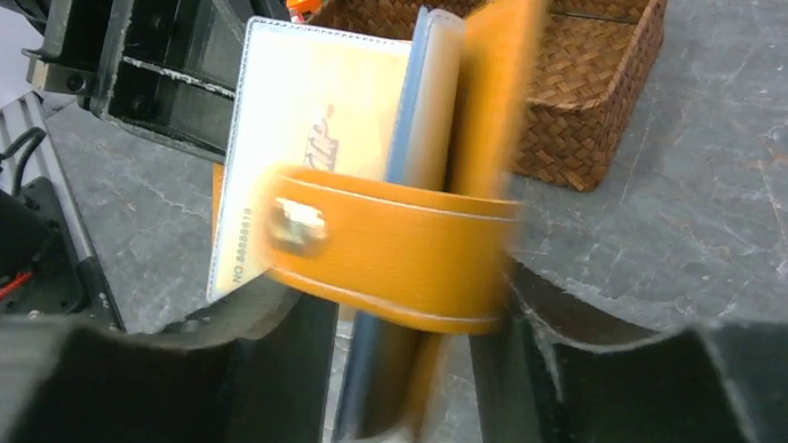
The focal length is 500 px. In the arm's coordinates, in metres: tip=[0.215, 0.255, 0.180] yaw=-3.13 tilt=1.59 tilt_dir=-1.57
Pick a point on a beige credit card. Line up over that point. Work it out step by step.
Beige credit card: at (321, 76)
Where the gripper would land: (479, 398)
Gap right in the image ≈ -0.014 m
Gap up in the image ≈ 0.032 m
Image right, in the arm's axes = (cos(yaw), sin(yaw)) = (cos(-3.13), sin(-3.13)) = (-1.000, -0.012)
Image up, in the arm's axes = (-sin(yaw), cos(yaw)) = (0.012, -1.000)
Move = gap right × image right + gap up × image up = -0.014 × (-1.000, -0.012) + 0.032 × (0.012, -1.000) = (0.014, -0.032) m
New position = tip + move = (0.215, 0.255) + (0.014, -0.032) = (0.229, 0.223) m
Distance to move = √(0.014² + (-0.032)²) = 0.035 m
Lined up already (within 0.02 m)? 0.035 ≥ 0.02, so no
